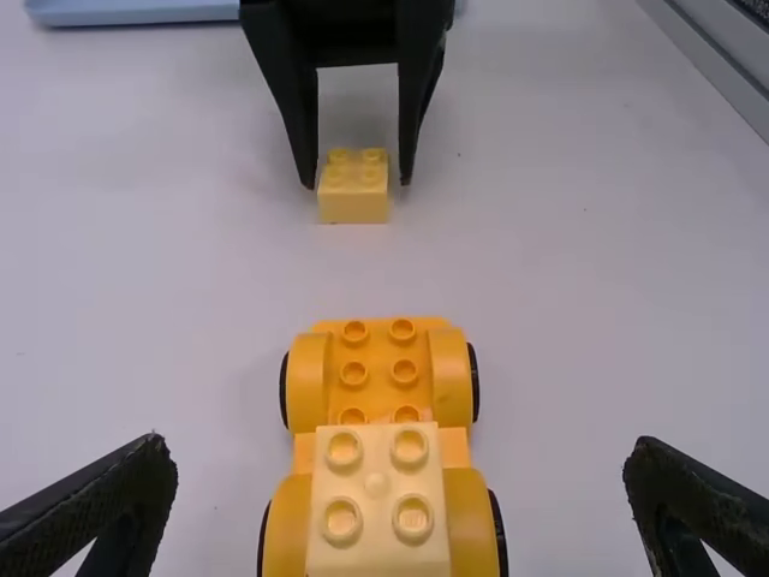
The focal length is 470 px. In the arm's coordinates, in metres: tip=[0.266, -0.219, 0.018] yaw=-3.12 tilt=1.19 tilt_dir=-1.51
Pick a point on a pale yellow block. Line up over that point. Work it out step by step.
Pale yellow block: at (375, 505)
Spot straight below the gripper: (404, 496)
Gap right in the image ≈ -0.007 m
Gap up in the image ≈ -0.002 m
Image right, in the arm's axes = (cos(yaw), sin(yaw)) = (cos(-3.12), sin(-3.12)) = (-1.000, -0.022)
Image up, in the arm's axes = (-sin(yaw), cos(yaw)) = (0.022, -1.000)
Move = gap right * image right + gap up * image up = -0.007 * (-1.000, -0.022) + (-0.002) * (0.022, -1.000) = (0.007, 0.002) m
Target = tip + move = (0.266, -0.219) + (0.007, 0.002) = (0.273, -0.217) m
Length of the move = sqrt(0.007^2 + 0.002^2) = 0.007 m
Lined up already (within 0.02 m)? 0.007 < 0.02, so yes
